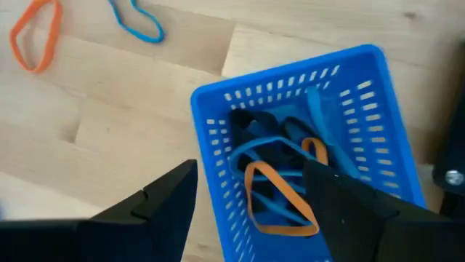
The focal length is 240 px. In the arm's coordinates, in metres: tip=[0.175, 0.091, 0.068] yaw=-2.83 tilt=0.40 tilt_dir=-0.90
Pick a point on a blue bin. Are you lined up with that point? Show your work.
Blue bin: at (347, 73)
Spot straight below the gripper: (257, 159)
Gap right in the image ≈ 0.058 m
Gap up in the image ≈ 0.057 m
Image right, in the arm's axes = (cos(yaw), sin(yaw)) = (cos(-2.83), sin(-2.83)) = (-0.952, -0.307)
Image up, in the arm's axes = (-sin(yaw), cos(yaw)) = (0.307, -0.952)
Move = gap right * image right + gap up * image up = 0.058 * (-0.952, -0.307) + 0.057 * (0.307, -0.952) = (-0.038, -0.072) m
New position = tip + move = (0.175, 0.091) + (-0.038, -0.072) = (0.137, 0.019) m
Length of the move = sqrt((-0.038)^2 + (-0.072)^2) = 0.081 m
Lined up (within 0.02 m)? 0.081 >= 0.02, so no
